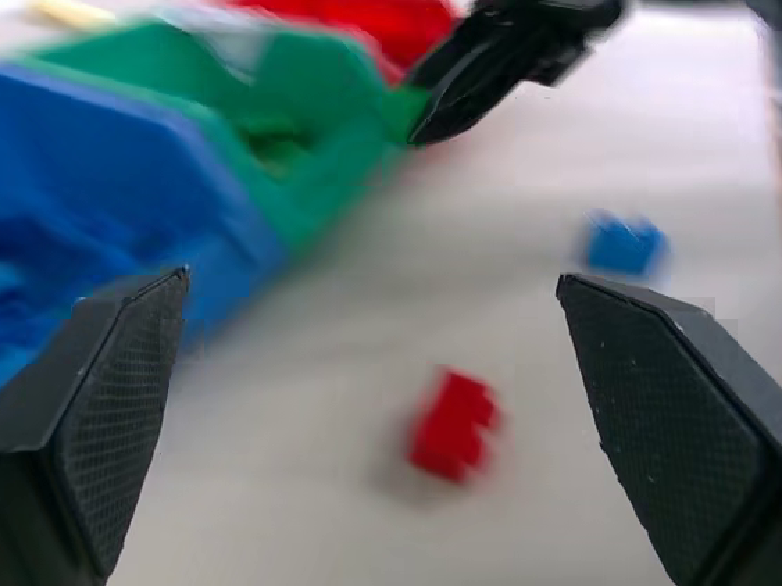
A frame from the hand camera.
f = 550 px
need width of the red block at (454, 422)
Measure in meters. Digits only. 0.023
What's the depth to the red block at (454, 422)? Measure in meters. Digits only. 0.181
